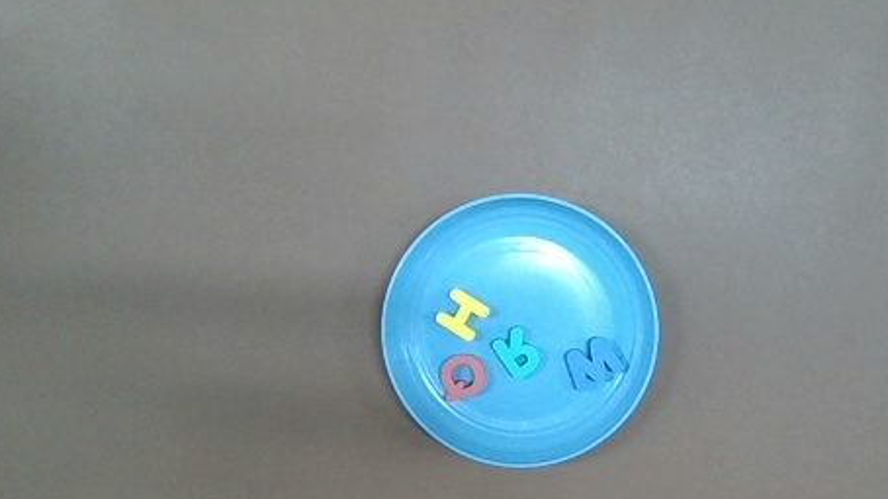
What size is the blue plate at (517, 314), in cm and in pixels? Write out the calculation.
Real span: about 19.8 cm
Opposite edges: (382, 330), (658, 330)
Apparent span = 658 - 382 = 276 px
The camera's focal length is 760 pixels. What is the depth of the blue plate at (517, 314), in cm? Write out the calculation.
Distance from the camera = focal length * real span / apparent span = 760 * 19.8 / 276 = 54.5 cm
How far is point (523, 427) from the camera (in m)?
0.565
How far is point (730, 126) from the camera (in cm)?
54.1
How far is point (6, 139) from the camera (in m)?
0.553
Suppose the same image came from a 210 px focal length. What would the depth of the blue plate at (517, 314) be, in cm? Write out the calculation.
Distance from the camera = focal length * real span / apparent span = 210 * 19.8 / 276 = 15.1 cm
